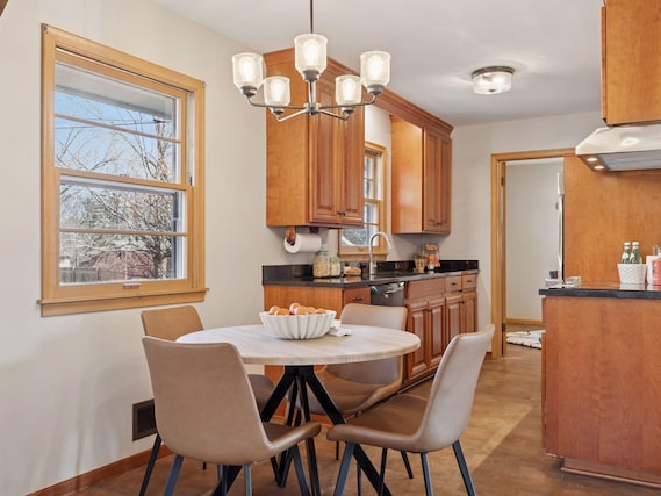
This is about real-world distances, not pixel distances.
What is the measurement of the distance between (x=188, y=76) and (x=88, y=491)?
2.23 meters

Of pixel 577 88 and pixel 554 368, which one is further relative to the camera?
pixel 577 88

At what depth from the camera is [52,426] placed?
249cm

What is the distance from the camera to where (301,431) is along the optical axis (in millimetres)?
1969

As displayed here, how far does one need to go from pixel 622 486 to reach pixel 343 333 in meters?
1.55

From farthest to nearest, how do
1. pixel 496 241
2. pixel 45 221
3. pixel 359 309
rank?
pixel 496 241 > pixel 359 309 > pixel 45 221

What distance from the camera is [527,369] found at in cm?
531

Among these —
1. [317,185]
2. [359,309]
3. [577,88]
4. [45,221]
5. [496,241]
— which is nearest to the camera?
[45,221]

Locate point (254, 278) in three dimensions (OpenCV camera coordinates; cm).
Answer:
(-50, 20, 374)

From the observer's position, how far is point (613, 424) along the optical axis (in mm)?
2742

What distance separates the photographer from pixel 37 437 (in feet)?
7.95

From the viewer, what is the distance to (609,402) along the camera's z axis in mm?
2753

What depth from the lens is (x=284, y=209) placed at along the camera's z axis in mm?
3814

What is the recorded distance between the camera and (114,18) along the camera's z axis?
2.80 meters

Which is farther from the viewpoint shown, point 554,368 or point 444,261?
point 444,261

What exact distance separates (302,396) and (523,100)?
149 inches

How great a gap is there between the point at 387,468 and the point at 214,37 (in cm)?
266

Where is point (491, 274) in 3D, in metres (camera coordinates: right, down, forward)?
(1.69, 0.28, 5.95)

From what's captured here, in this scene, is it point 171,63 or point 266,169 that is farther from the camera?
point 266,169

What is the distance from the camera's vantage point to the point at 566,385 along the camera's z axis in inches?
112

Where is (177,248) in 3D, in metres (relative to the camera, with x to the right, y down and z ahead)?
(-0.88, 0.00, 3.22)

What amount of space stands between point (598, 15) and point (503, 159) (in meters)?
2.72

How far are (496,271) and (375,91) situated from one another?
4047mm
